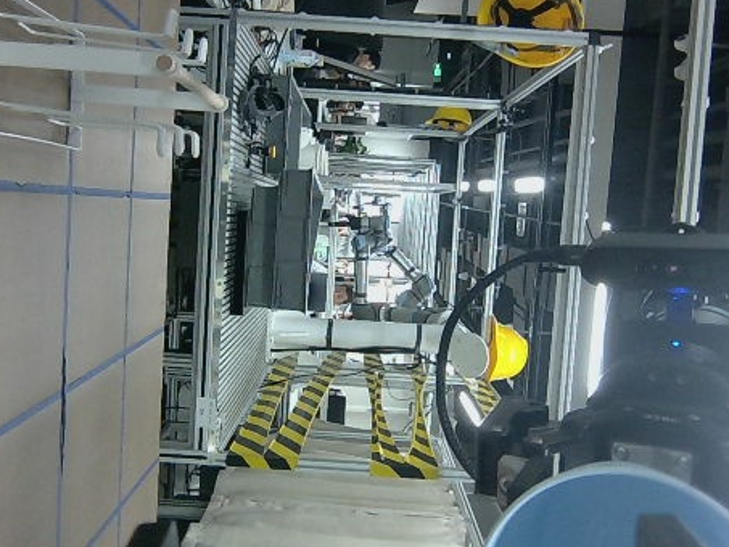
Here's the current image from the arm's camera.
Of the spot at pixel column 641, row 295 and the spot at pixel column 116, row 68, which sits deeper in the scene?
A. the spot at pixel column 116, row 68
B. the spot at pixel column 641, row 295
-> A
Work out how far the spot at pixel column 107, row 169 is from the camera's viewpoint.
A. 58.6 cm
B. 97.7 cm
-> B
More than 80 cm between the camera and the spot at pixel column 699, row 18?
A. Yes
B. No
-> A
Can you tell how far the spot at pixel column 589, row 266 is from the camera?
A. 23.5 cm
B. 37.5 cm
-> B
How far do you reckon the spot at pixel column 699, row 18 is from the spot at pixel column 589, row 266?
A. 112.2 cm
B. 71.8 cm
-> A
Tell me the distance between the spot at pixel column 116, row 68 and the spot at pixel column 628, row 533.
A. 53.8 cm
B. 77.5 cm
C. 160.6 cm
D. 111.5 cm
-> A
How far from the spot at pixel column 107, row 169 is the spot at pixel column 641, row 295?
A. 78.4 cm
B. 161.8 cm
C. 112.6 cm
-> A
